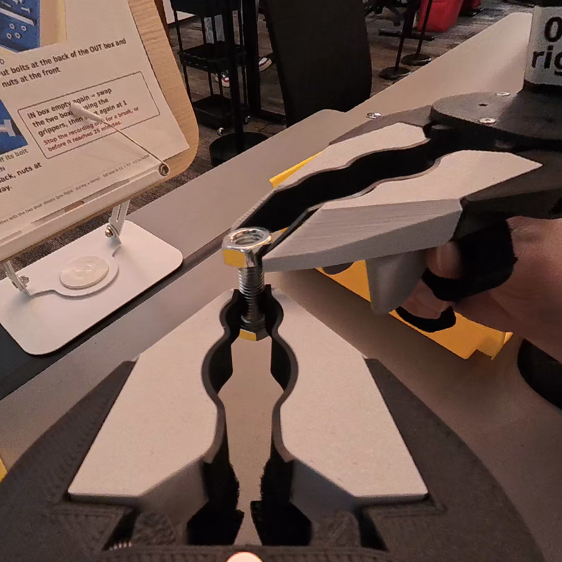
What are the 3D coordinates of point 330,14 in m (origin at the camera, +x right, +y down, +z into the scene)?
(0.119, -0.678, 1.052)

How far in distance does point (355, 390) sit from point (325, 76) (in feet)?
3.74

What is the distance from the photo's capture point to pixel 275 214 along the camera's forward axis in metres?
0.14

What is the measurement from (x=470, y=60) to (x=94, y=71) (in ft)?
3.96

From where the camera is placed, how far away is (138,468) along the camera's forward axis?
0.06m

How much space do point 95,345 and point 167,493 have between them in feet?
1.26

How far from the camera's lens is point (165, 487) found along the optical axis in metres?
0.06

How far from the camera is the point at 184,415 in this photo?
7.5 cm

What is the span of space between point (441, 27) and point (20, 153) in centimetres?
474.6

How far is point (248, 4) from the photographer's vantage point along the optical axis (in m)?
2.31

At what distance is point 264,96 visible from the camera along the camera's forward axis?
10.006 feet

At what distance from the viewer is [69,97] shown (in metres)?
0.33

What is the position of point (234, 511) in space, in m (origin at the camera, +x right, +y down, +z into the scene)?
(-0.038, 0.188, 0.268)

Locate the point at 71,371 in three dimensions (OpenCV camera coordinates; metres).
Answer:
(-0.227, 0.100, 0.363)

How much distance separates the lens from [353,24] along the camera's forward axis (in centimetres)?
114.3

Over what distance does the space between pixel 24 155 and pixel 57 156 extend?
0.03 meters

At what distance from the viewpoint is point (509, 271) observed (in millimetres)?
149
